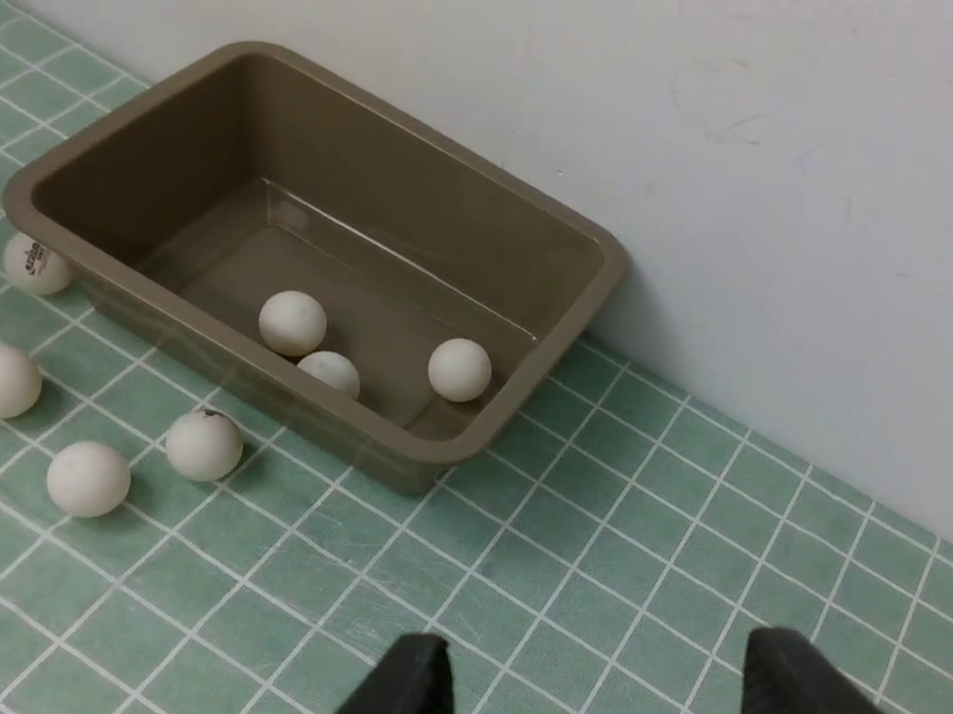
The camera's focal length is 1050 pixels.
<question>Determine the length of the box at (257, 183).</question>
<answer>30.3 centimetres</answer>
